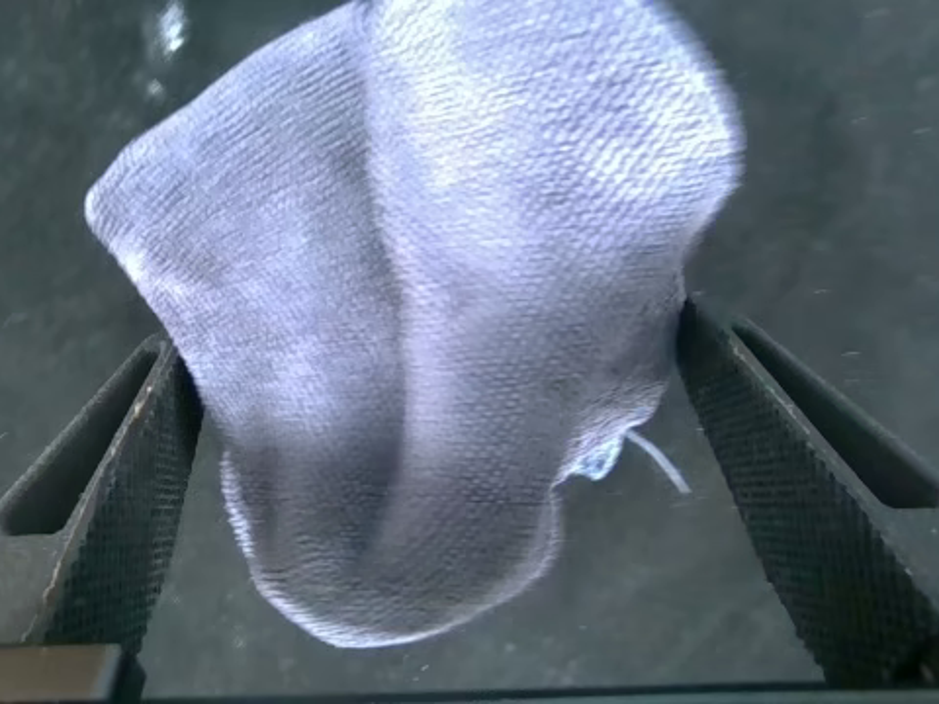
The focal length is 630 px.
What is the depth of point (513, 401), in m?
0.086
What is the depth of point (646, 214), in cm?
7.7
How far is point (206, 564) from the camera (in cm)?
14.7
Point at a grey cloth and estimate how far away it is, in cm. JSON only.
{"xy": [400, 223], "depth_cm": 8.4}
